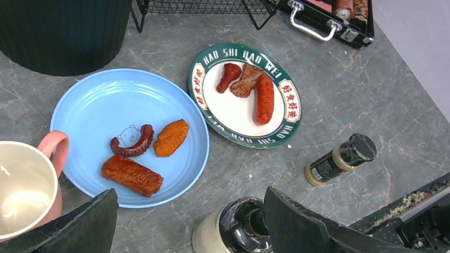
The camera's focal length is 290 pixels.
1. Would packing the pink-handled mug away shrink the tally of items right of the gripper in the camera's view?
No.
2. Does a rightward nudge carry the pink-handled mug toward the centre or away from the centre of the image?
Toward the centre.
